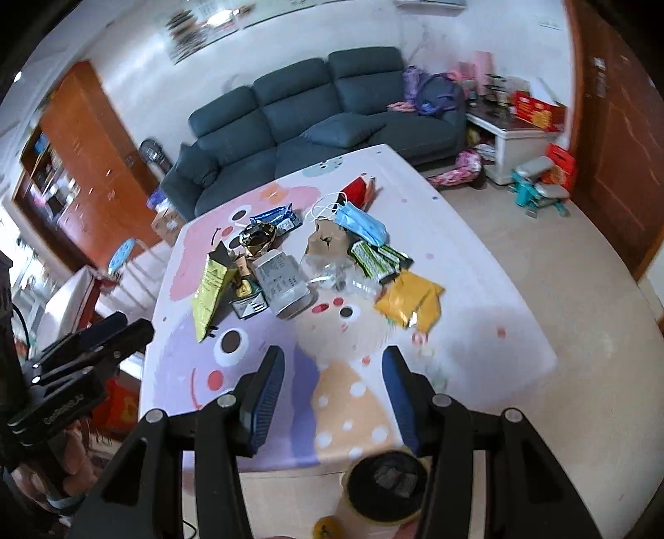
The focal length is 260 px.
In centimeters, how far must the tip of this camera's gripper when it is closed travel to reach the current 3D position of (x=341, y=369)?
18.3

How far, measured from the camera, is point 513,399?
0.702 feet

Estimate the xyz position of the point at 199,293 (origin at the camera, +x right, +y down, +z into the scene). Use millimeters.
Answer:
(-232, 13, 398)

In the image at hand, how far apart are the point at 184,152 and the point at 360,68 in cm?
143.7

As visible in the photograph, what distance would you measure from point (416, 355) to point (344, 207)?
0.754 ft

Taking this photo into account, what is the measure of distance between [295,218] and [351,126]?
1.094m

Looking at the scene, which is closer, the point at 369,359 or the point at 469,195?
the point at 369,359

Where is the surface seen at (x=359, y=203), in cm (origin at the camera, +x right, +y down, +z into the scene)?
(4.9, -15.4, 45.6)

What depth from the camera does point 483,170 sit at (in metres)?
1.268

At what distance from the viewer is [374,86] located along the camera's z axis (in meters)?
1.450

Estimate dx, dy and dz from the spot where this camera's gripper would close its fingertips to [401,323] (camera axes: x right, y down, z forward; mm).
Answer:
(84, 11, 179)

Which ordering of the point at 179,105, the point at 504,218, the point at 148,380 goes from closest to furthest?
1. the point at 148,380
2. the point at 504,218
3. the point at 179,105

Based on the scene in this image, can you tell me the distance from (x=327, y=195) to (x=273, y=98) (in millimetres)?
1599

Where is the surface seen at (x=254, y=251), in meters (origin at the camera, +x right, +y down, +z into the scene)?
(-0.143, -0.061, 0.443)

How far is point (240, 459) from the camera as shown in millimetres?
254

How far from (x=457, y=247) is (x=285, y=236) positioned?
1.033ft

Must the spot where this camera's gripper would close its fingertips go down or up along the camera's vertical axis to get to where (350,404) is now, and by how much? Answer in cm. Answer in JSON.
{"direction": "down", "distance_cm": 10.0}

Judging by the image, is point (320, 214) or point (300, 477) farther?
point (300, 477)

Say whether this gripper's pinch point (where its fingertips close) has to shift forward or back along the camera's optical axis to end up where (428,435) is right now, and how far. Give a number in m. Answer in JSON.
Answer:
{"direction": "back", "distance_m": 0.063}

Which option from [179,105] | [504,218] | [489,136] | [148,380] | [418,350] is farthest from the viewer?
[179,105]

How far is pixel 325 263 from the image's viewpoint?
375mm

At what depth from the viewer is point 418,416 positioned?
7.3 cm

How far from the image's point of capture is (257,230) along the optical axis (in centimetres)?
43.5

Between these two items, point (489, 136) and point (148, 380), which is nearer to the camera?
point (148, 380)

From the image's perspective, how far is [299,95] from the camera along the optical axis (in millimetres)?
1496

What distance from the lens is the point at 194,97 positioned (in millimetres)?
1471

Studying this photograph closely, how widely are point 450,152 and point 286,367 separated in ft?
5.448
